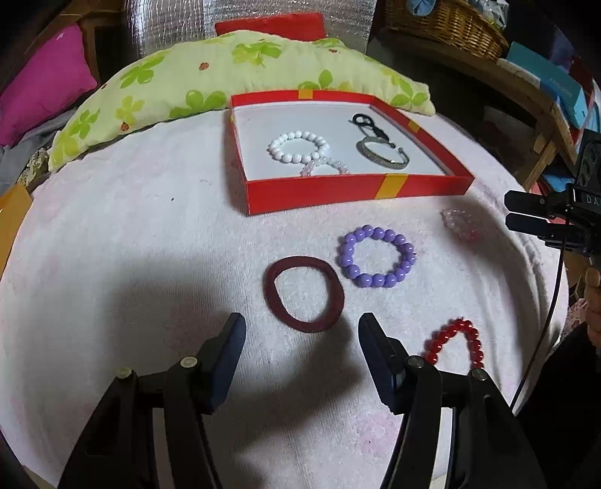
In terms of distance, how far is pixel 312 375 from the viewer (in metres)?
0.12

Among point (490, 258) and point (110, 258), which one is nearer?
point (110, 258)

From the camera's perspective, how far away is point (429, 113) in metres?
0.44

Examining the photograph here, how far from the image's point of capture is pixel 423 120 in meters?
0.41

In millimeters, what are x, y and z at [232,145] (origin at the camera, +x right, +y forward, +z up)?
(-82, 246, 135)

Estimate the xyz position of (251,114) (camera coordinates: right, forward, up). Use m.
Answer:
(-0.074, 0.292, 0.216)

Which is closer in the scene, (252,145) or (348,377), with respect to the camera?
(348,377)

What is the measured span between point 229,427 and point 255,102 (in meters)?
0.41

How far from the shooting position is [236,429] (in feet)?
0.31

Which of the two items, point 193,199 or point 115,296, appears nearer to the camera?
point 115,296

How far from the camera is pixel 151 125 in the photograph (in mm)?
303

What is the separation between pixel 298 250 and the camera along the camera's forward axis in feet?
0.53

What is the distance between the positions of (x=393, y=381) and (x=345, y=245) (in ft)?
0.35

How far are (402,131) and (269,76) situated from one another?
247 millimetres

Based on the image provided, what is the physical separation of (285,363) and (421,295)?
105 millimetres

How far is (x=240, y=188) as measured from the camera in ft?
0.66

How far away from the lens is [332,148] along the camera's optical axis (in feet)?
0.79
